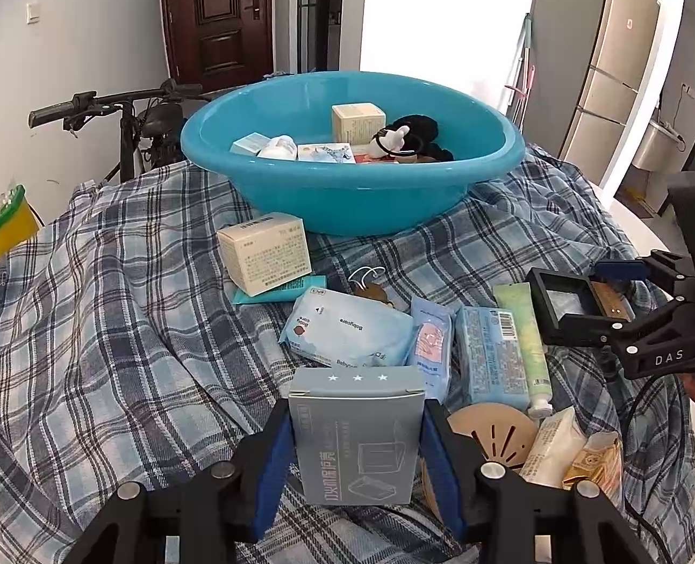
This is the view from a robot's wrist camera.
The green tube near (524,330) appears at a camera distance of 21.4 cm.
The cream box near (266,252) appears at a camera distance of 21.8 cm.
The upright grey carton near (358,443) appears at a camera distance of 10.8 cm.
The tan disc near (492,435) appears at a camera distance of 15.4 cm.
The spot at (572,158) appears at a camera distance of 135.7 cm.
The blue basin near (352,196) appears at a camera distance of 23.3 cm.
